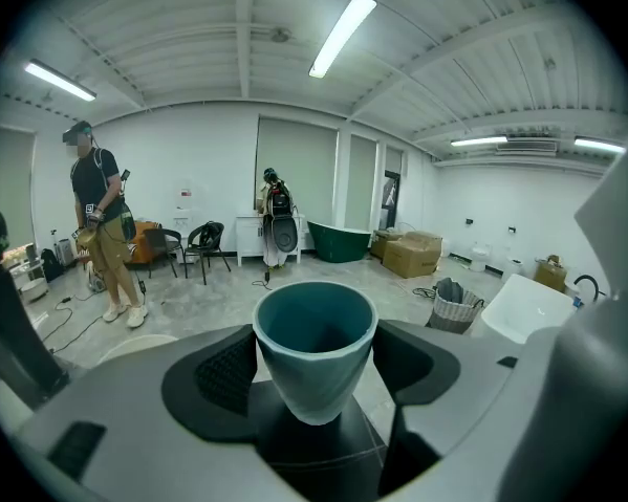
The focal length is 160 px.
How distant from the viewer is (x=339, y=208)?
308.8cm

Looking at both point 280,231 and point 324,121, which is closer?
point 280,231

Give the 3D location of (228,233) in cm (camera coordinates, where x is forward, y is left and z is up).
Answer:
(250.4, 147.9, 30.5)

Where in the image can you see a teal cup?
(316,339)

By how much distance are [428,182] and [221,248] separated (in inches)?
207.72

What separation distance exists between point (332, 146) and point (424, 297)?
305.9 cm

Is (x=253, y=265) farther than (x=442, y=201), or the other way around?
(x=442, y=201)

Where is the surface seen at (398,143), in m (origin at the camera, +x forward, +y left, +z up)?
(3.099, -2.059, 2.594)

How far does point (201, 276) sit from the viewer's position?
183.1cm

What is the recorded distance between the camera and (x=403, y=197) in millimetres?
3532

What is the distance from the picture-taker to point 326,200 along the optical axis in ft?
10.116

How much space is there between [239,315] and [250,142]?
8.744 ft

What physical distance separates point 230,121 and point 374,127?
2764 mm

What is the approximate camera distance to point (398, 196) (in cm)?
364.3

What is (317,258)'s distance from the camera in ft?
9.299

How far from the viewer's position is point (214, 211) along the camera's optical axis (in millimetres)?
2322

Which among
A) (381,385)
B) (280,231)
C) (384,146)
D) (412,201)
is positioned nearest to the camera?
(381,385)

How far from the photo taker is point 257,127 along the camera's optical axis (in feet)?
7.250
